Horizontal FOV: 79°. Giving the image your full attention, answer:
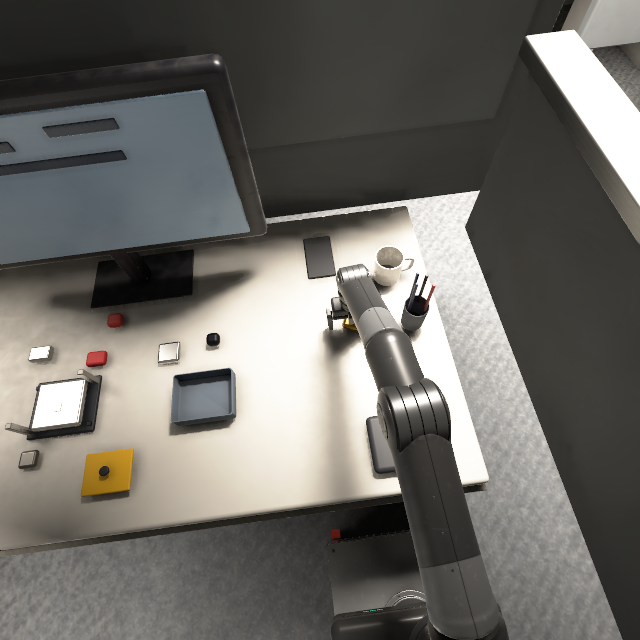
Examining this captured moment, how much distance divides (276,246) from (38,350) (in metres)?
0.772

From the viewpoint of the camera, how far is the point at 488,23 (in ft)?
2.979

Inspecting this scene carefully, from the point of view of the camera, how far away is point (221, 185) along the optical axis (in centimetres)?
92.1

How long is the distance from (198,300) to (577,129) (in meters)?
1.025

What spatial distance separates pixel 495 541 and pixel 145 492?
51.66 inches

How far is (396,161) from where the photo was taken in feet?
4.066

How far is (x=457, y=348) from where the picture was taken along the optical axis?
1.878 meters

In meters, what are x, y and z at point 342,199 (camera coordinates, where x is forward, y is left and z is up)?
(1.357, -0.079, 0.422)

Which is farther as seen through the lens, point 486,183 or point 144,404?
point 486,183

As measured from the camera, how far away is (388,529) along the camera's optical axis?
1542 mm

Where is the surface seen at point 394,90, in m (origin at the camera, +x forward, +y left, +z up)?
(1.024, -0.197, 0.606)

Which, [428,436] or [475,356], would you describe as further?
[475,356]

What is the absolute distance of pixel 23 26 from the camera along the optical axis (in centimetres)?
80.4

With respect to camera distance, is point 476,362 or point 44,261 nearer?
point 44,261

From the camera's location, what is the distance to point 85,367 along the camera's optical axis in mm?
1123

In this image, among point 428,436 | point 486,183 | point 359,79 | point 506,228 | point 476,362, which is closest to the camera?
point 428,436

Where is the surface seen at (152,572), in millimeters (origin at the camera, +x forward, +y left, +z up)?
(1517, 655, -988)

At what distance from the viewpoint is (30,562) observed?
61.21 inches

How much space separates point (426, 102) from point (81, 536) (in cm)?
141.5

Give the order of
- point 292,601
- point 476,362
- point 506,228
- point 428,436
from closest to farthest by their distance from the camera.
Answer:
point 428,436
point 506,228
point 292,601
point 476,362

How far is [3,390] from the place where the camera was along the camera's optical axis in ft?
3.622

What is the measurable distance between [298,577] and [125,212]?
55.69 inches

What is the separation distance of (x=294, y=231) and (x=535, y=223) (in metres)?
0.720
